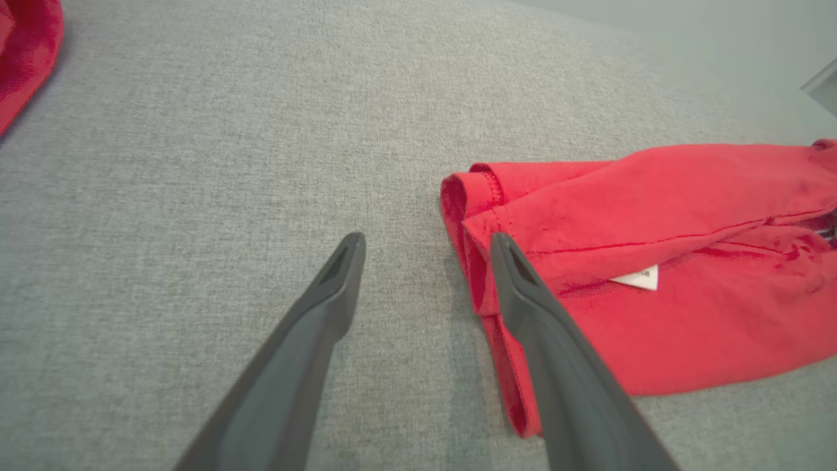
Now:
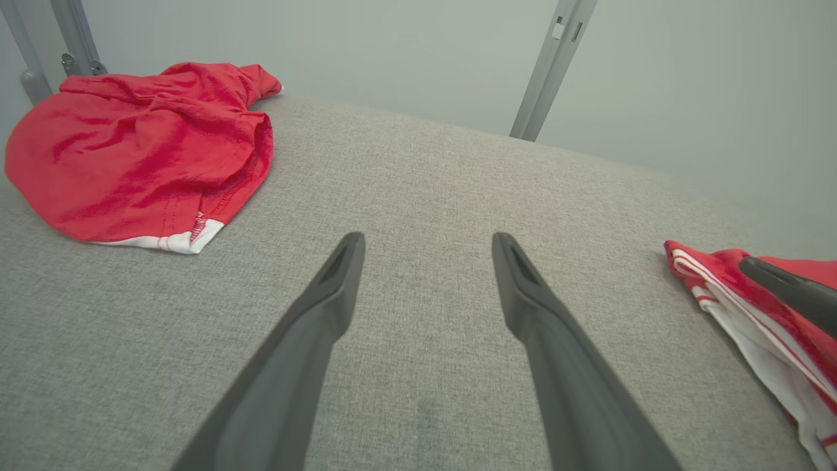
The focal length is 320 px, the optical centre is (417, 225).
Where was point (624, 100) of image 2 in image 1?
out of view
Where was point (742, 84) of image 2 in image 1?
out of view
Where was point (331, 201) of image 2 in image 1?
[164, 95]
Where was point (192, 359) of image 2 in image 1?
out of view
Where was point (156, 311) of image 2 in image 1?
out of view
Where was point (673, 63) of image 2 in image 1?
out of view
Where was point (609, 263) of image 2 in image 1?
[571, 150]
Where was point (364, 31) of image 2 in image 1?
out of view
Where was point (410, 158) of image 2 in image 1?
[297, 19]
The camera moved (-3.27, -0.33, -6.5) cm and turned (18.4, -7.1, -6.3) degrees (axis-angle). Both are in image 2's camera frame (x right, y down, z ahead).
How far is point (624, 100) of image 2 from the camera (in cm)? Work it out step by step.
Match in image 1: out of view, so can't triangulate
Estimated depth ≈ 67.4 cm
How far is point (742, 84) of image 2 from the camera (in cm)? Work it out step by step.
Match in image 1: out of view, so can't triangulate
Estimated depth ≈ 62.4 cm
